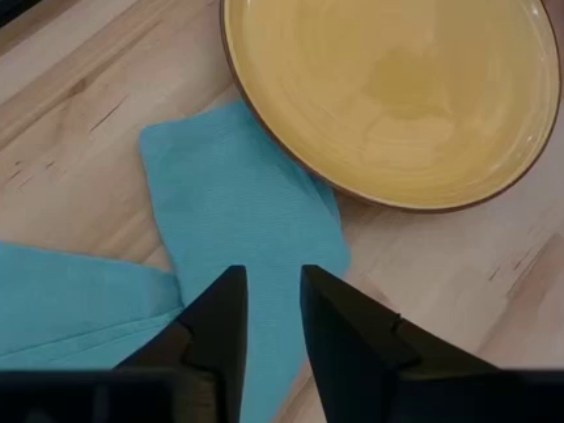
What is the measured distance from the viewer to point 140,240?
252 mm

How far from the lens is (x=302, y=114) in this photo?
0.962ft

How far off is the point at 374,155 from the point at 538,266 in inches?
6.06

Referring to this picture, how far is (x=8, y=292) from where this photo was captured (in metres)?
0.221

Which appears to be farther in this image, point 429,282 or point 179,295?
point 429,282

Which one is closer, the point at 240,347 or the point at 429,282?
the point at 240,347

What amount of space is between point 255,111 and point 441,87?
0.502 feet

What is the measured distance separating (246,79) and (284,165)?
6.2 centimetres

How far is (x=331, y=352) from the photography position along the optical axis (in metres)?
0.083

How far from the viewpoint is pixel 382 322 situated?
0.075m

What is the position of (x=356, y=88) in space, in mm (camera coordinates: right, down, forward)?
(52, -88, 312)

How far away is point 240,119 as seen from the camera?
0.936 ft

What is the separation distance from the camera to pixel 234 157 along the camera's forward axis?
0.278 m

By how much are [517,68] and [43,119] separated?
0.352 metres

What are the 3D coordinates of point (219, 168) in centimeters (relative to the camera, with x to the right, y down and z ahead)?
(-4.1, -2.8, 27.3)

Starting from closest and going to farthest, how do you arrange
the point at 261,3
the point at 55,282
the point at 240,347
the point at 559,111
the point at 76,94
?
1. the point at 240,347
2. the point at 55,282
3. the point at 76,94
4. the point at 261,3
5. the point at 559,111

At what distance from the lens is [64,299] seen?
228mm

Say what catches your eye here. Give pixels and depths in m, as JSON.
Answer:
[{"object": "napkin", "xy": [247, 225], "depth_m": 0.267}]
